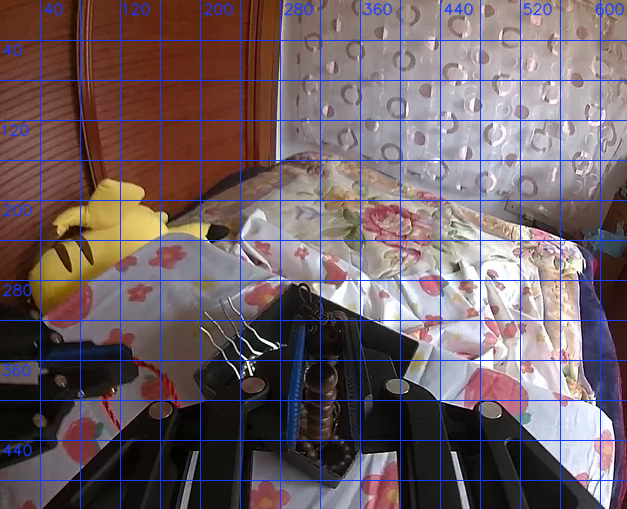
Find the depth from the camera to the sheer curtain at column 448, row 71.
143.0 cm.
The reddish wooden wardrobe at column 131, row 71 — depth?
62.1 cm.
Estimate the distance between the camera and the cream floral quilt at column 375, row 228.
98.1 cm.
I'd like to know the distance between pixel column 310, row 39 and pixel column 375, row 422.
224.5 cm.
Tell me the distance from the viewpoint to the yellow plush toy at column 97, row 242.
55.8 cm.
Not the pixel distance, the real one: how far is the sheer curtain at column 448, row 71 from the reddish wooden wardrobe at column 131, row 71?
166.1 cm.
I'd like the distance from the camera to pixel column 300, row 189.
111.0 cm.
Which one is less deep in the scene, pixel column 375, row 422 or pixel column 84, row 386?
Pixel column 375, row 422.
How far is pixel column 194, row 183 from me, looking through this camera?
104.1 cm.
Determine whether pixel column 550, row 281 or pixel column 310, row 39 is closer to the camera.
Pixel column 550, row 281.
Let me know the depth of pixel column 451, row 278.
78.8 cm.
